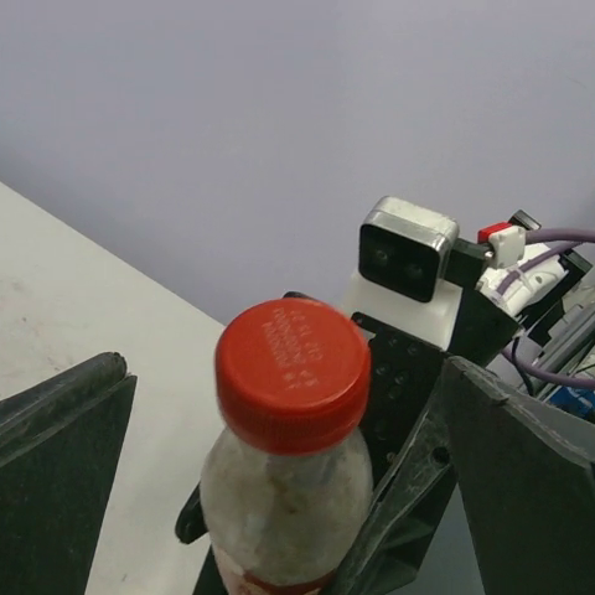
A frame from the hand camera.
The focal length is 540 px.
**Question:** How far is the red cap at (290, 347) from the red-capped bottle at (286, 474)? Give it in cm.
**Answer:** 4

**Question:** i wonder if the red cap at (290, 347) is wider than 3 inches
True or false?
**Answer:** False.

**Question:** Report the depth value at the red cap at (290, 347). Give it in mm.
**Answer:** 132

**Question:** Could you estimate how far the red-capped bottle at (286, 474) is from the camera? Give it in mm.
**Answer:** 145

